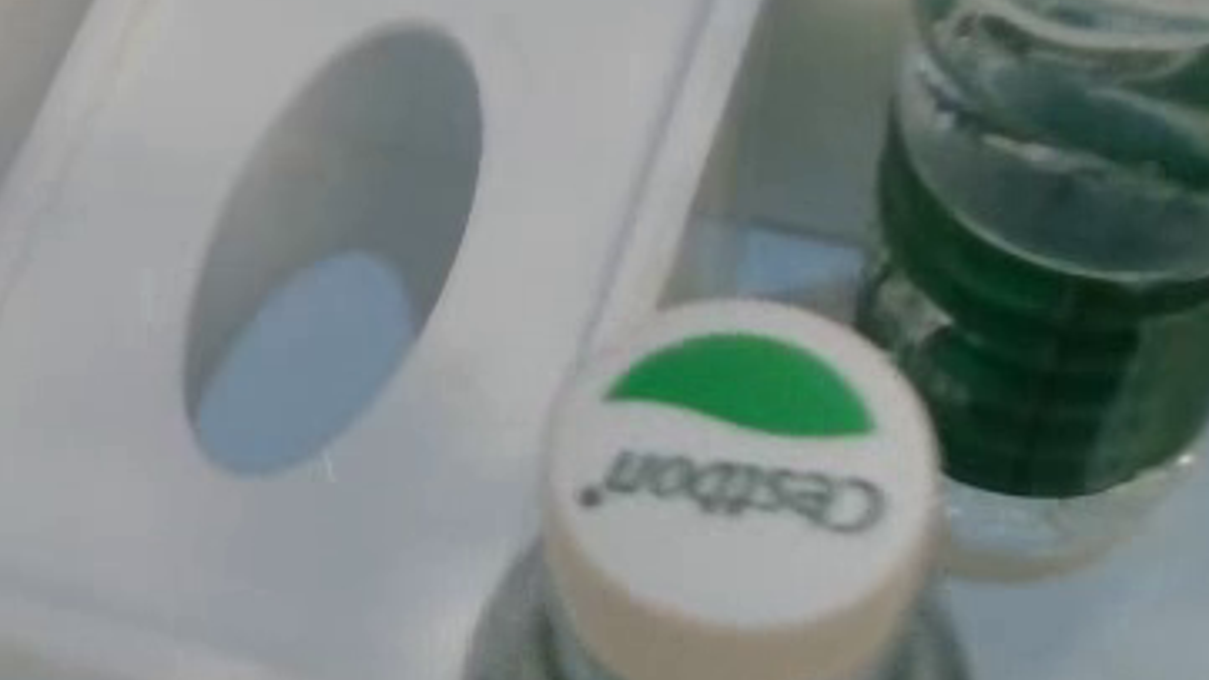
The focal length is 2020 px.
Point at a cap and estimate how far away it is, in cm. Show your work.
Pixel: (745, 470)
Edges: (544, 509), (939, 509)
Span in pixels = 939 - 544 = 395 px
Real span ≈ 3.1 cm
Distance = focal length * real span / span in pixels = 2020 * 3.1 / 395 = 15.9 cm
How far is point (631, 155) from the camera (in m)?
0.315
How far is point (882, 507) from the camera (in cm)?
16.1
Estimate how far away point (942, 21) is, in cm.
26.2
